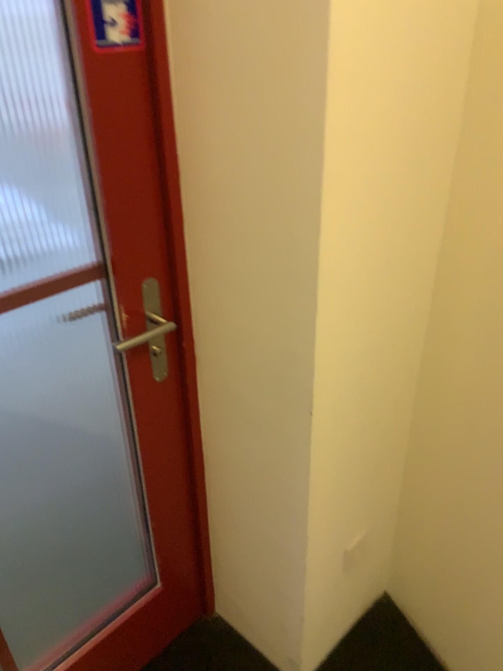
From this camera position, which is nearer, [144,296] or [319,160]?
[319,160]

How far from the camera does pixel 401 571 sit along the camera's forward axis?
1542 mm

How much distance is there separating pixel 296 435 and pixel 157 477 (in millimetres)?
422

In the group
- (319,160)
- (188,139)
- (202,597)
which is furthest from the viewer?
(202,597)

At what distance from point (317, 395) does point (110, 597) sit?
1107mm

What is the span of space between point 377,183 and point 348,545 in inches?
35.5

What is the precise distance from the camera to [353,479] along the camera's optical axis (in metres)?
1.23

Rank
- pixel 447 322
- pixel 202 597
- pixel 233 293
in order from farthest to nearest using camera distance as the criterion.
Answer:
pixel 202 597 → pixel 447 322 → pixel 233 293

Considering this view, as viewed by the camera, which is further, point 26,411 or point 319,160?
point 26,411

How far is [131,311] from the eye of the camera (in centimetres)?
103

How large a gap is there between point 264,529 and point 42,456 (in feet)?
4.20

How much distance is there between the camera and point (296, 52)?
716mm

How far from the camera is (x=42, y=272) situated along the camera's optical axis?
6.32 ft

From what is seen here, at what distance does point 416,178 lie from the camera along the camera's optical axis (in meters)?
0.96

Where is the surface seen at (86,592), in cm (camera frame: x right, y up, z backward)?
(-50, -80, -168)

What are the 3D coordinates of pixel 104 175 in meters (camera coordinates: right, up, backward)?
(-0.24, 0.25, -0.90)

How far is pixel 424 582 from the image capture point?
4.70ft

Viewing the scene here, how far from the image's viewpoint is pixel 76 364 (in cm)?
214

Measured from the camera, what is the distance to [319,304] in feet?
2.88

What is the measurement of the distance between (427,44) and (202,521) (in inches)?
46.0

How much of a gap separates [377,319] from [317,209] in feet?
1.08

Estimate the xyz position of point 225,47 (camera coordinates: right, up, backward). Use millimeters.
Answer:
(-36, 407, -799)

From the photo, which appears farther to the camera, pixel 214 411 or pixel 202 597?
pixel 202 597
